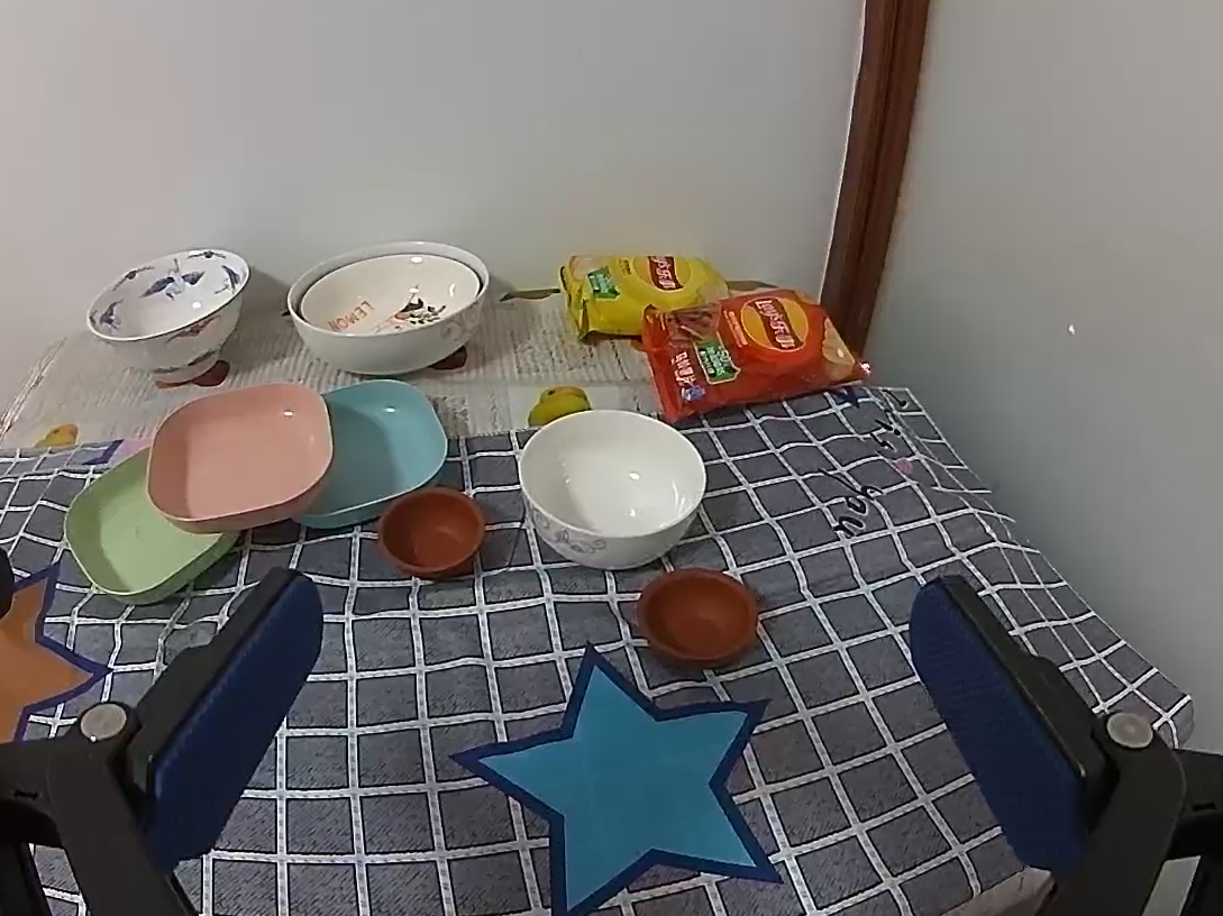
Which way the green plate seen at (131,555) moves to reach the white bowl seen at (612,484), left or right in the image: right.
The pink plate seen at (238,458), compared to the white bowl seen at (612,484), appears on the left side in the image.
